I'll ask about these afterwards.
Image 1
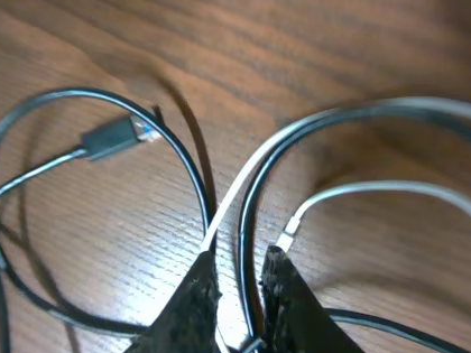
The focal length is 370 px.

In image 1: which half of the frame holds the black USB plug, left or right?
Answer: left
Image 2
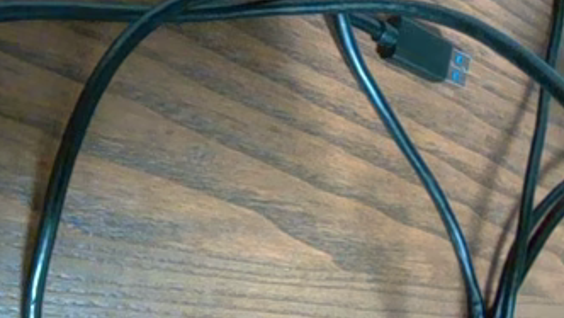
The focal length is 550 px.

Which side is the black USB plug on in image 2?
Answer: right
